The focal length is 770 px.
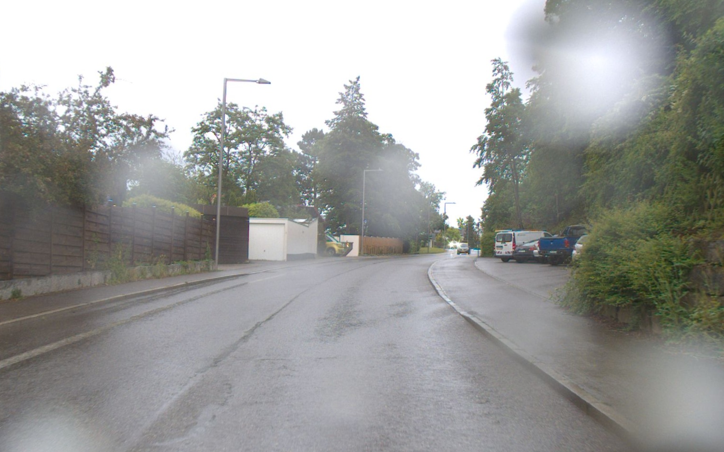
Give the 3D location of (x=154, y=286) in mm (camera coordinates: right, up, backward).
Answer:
(-5755, -1600, -21134)

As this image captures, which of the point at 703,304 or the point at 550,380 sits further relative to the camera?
the point at 703,304

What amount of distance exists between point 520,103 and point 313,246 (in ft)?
92.6

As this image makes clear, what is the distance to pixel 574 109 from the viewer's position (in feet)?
172

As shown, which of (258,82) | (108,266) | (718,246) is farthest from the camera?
(258,82)

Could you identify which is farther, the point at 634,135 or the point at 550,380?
the point at 634,135

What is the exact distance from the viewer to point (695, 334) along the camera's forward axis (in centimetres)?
996

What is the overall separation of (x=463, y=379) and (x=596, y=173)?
30.7ft

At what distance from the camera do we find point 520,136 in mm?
69217

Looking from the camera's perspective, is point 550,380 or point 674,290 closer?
point 550,380

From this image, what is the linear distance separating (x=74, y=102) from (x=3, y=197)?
7.59 feet

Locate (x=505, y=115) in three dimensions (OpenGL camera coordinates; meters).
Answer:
(13.19, 9.64, -71.35)

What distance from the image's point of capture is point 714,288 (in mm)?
9998

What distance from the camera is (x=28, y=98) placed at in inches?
592

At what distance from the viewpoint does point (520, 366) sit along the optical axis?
933 cm

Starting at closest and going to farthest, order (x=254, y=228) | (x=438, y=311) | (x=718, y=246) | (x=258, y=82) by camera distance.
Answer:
(x=718, y=246), (x=438, y=311), (x=258, y=82), (x=254, y=228)

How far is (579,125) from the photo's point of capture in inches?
2263

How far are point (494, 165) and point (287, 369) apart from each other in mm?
61212

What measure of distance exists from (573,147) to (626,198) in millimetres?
47108

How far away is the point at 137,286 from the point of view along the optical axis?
20.7 metres

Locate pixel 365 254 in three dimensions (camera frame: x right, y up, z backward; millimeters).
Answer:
(290, -2630, -75474)

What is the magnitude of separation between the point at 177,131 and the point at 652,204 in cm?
1176

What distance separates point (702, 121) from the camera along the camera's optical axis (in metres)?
11.3
